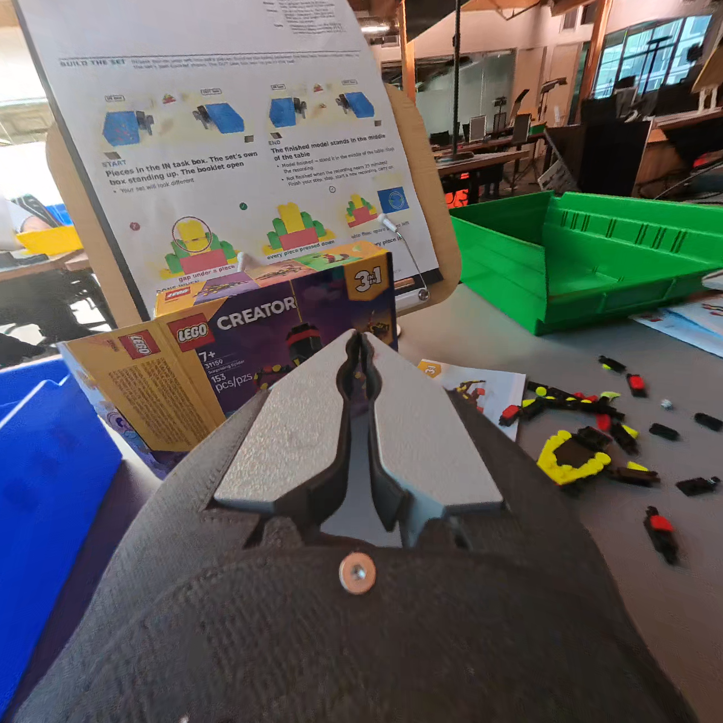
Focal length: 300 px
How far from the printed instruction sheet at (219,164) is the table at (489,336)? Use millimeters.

327

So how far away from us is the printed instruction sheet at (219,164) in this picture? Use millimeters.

264

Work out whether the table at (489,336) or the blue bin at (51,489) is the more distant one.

table

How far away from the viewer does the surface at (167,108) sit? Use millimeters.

252

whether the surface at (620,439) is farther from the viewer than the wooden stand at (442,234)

no

